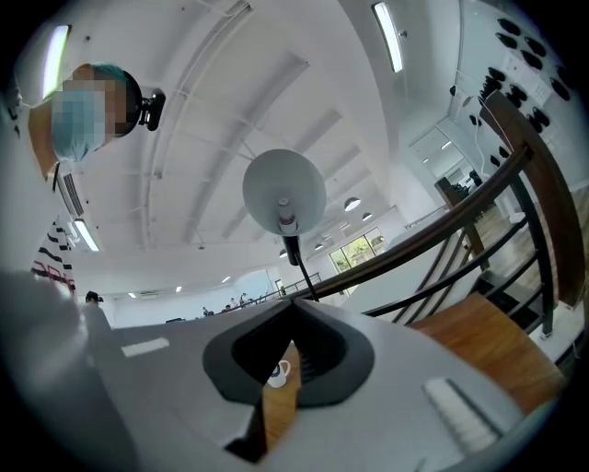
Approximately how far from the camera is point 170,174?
2.313 meters

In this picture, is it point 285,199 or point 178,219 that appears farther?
point 178,219

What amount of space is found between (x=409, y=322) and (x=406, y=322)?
39 millimetres

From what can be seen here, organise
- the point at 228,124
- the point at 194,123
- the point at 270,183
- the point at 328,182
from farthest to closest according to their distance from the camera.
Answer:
the point at 328,182 → the point at 228,124 → the point at 194,123 → the point at 270,183

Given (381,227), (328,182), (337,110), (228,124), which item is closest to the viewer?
(228,124)

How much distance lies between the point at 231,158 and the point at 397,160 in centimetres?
360.4

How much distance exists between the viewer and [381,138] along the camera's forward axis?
190.7 cm

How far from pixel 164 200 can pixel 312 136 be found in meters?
4.051

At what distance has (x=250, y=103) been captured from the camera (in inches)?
74.70

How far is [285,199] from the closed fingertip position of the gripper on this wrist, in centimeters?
20.1

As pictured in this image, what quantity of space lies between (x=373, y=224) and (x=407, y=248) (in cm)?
710.1

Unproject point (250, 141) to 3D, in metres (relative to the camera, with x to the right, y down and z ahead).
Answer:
(-0.848, -1.920, 2.614)

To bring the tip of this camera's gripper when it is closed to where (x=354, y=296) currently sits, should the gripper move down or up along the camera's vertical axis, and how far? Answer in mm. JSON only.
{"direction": "down", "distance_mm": 957}

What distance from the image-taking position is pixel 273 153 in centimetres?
22.4

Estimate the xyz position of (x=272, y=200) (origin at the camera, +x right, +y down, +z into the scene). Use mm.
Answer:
(-35, -61, 265)

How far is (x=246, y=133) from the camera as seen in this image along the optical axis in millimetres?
2307

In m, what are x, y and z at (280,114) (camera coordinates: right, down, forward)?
(-0.211, -2.358, 2.331)

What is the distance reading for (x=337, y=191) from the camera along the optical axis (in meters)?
5.674

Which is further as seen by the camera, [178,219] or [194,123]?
[178,219]

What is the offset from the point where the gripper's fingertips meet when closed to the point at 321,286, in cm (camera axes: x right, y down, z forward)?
(17.2, 23.8, 60.5)

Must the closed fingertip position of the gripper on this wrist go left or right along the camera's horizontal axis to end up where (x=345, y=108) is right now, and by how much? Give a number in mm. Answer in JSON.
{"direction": "right", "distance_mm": 1127}

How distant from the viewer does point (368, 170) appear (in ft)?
16.709

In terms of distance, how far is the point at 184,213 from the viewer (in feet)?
11.485

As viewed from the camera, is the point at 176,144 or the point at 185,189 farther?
the point at 185,189

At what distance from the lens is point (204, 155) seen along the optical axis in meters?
2.423

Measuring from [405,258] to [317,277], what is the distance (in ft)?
22.375

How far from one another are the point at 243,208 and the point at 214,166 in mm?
1925
